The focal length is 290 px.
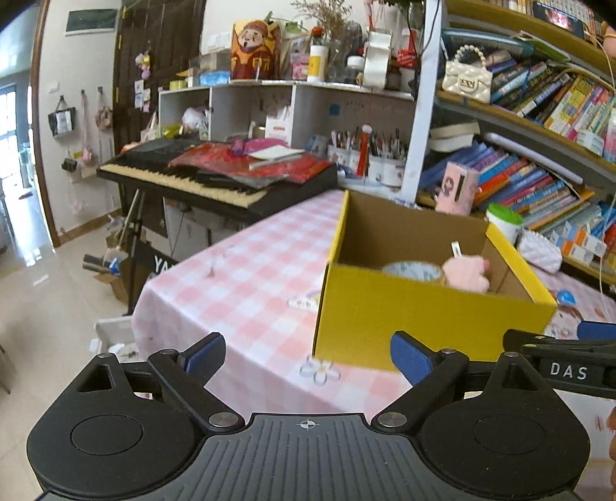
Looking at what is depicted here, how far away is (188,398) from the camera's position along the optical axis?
6.6 centimetres

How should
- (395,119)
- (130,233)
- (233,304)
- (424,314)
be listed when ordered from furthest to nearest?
1. (130,233)
2. (395,119)
3. (233,304)
4. (424,314)

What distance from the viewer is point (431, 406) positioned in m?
0.06

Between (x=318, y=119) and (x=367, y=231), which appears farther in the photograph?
(x=318, y=119)

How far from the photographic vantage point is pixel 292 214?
2.008 feet

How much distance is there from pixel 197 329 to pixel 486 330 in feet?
1.03

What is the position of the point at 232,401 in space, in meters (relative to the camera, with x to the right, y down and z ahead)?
(-0.104, 0.182, 0.346)

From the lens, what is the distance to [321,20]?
2.197 ft

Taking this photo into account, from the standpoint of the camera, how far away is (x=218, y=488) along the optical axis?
0.126ft

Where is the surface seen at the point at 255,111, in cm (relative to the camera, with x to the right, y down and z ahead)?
(-24.5, -69.2, 114.4)

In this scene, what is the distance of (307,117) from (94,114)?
2.00m

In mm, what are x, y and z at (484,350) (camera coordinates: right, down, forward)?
(177, 86, 244)

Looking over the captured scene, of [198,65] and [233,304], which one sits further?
[198,65]

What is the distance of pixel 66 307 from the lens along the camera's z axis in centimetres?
121.5

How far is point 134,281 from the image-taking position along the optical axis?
1246mm

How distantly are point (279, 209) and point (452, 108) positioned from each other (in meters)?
0.57

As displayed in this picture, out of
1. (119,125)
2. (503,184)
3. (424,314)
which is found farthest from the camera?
(119,125)

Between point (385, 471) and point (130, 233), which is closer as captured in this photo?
point (385, 471)

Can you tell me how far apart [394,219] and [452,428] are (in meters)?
0.38

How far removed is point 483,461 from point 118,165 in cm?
124.7

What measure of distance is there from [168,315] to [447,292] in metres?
0.33

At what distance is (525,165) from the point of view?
575 mm

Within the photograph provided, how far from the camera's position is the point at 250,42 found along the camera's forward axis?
28.59 inches
